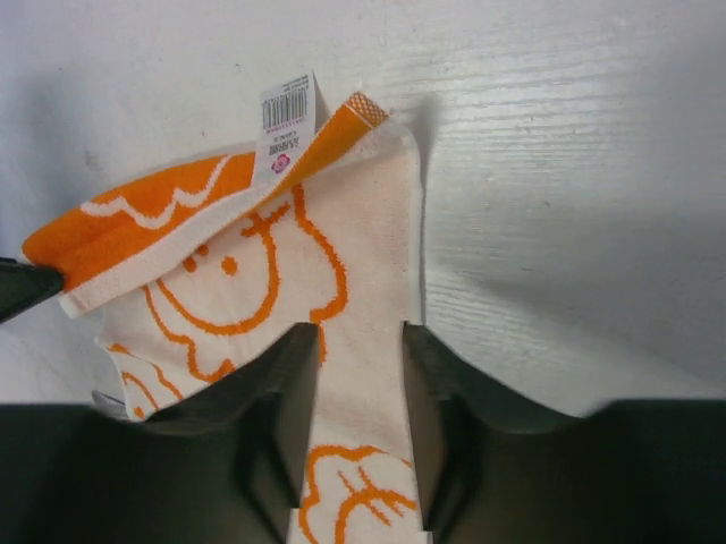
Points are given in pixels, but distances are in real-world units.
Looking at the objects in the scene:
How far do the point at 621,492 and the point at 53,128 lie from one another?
0.360m

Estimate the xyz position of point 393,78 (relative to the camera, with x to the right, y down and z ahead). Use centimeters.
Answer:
(1.2, -7.1, 16.4)

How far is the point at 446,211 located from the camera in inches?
6.62

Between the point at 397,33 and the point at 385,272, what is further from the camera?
the point at 385,272

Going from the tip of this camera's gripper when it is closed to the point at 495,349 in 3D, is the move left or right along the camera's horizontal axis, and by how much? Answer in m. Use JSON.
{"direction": "right", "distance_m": 0.055}

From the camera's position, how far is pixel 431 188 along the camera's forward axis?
0.553 ft

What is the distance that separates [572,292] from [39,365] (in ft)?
1.543

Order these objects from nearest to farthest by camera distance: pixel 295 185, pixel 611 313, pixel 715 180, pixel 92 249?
pixel 715 180
pixel 611 313
pixel 295 185
pixel 92 249

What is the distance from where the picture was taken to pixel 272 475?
8.1 cm

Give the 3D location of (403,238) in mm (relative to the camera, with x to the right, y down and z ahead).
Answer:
(17, -13, 180)

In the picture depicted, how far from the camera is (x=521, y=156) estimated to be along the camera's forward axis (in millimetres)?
149

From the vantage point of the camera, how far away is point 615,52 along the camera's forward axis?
0.418 ft

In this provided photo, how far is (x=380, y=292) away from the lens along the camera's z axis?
0.634 feet

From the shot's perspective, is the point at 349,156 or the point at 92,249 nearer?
the point at 349,156

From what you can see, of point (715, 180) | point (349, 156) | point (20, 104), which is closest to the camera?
point (715, 180)

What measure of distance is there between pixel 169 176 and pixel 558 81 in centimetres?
18.0

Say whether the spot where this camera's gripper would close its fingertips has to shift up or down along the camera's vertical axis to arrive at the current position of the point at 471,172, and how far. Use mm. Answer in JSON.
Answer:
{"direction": "up", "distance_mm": 54}

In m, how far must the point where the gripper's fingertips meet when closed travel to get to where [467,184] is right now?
0.066

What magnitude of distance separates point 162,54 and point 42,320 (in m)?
0.288

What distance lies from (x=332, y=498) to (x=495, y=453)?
227 millimetres

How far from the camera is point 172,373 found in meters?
0.300

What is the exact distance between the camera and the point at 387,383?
0.206 metres

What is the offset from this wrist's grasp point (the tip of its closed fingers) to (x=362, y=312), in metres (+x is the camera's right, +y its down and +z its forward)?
(0.004, 0.000, 0.052)

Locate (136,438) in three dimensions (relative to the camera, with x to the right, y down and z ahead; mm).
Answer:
(-20, 15, 39)

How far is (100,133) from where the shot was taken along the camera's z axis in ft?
0.878

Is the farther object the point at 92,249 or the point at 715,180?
the point at 92,249

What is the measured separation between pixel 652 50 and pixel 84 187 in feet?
1.032
